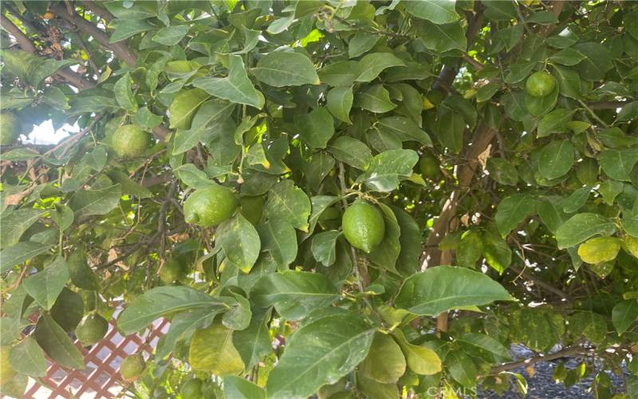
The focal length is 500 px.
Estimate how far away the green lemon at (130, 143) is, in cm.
95.7
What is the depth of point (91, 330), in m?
1.146
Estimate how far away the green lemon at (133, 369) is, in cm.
136.1
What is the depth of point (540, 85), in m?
1.015
